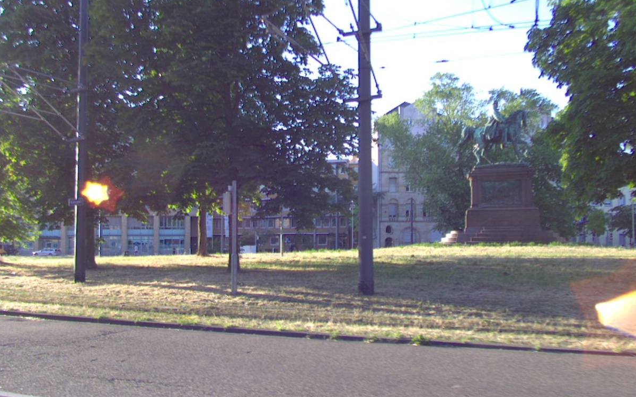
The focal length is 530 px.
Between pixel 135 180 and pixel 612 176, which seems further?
pixel 135 180

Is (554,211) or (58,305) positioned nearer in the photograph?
(58,305)

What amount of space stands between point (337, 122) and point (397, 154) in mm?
54878

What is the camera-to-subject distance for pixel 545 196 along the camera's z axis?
6062cm

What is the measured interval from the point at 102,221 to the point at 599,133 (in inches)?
813

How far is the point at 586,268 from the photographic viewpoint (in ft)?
64.3

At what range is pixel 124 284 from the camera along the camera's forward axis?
17.5 m

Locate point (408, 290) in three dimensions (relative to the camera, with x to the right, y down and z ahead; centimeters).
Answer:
(248, 248, 1471)

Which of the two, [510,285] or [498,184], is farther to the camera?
[498,184]

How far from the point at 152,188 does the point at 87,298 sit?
512 cm

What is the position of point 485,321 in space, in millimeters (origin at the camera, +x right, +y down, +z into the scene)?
(3336, 2407, 10714)

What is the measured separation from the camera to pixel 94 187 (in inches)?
1027

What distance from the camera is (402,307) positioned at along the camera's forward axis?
1250 centimetres

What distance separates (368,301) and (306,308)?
5.25 ft

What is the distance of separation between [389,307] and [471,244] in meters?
27.0

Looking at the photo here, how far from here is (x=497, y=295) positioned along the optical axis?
13.4 m

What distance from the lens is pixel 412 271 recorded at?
19852mm

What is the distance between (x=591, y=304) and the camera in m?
12.1

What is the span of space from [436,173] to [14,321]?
53.0 metres

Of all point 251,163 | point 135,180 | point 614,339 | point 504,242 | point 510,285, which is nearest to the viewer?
point 614,339

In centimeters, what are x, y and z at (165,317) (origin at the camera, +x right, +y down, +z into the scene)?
(-333, 253, 1127)

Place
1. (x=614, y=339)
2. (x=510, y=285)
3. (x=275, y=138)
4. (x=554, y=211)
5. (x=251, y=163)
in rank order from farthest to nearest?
(x=554, y=211), (x=275, y=138), (x=251, y=163), (x=510, y=285), (x=614, y=339)

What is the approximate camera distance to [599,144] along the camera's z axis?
19.9 metres
